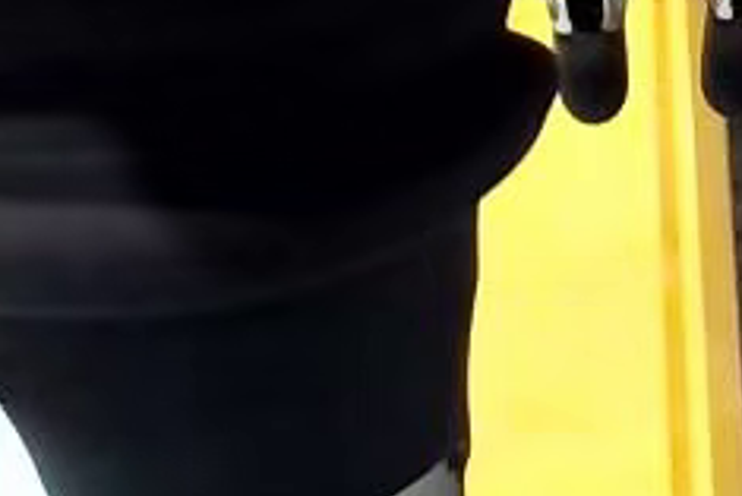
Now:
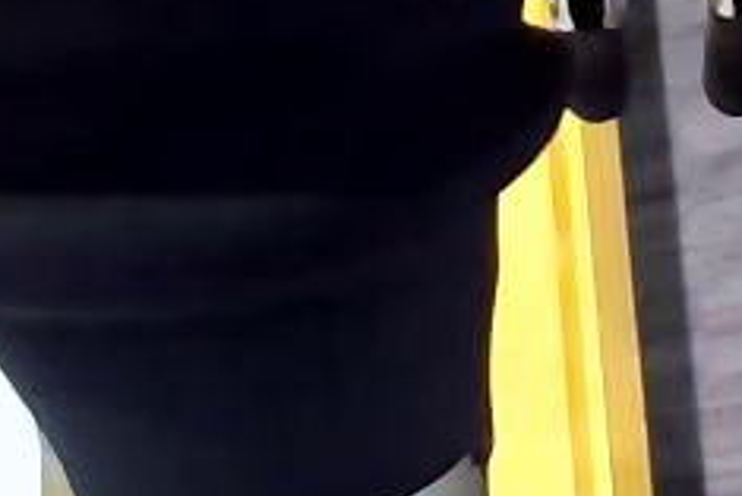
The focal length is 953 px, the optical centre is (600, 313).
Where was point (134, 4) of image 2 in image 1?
on the gripper
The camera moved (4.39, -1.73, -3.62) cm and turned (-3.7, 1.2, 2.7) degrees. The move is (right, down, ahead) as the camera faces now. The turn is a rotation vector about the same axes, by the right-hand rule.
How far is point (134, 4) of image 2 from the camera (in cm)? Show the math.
Same point in image 1: it moves with the camera, so can't triangulate
Depth by eye ≈ 4.6 cm
